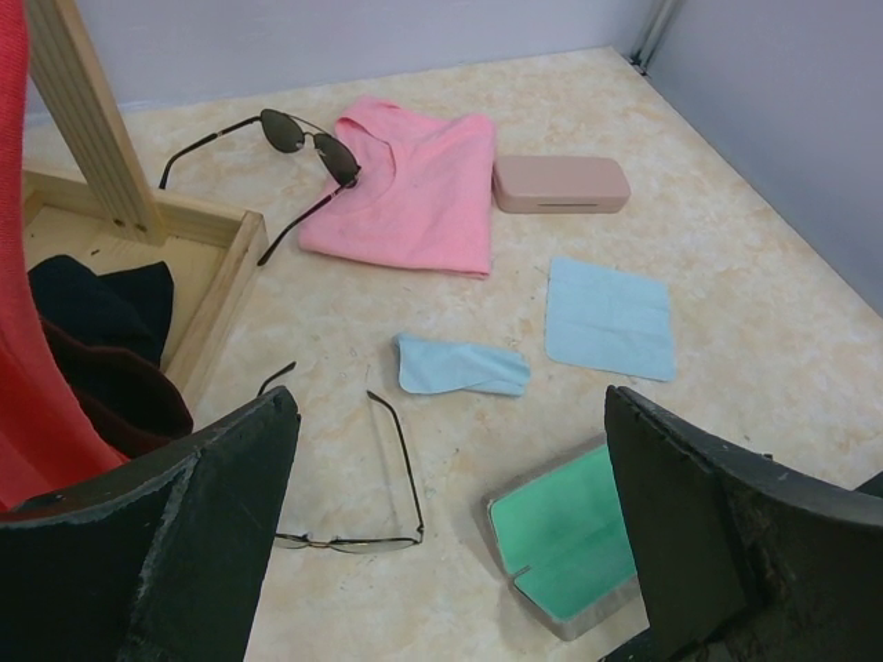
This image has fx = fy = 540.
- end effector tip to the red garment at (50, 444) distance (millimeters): 135
